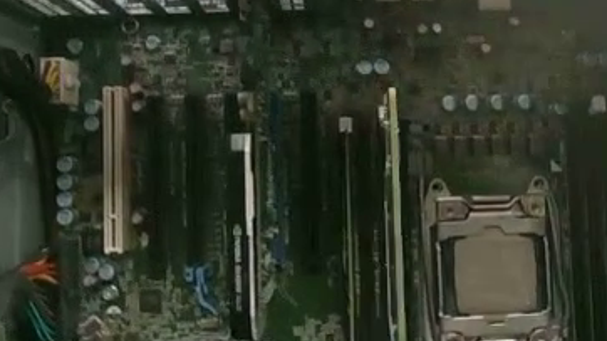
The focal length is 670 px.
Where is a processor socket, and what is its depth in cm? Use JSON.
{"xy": [488, 266], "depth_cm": 35.2}
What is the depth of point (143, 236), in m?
0.351
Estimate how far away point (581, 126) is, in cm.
36.5
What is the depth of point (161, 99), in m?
0.353
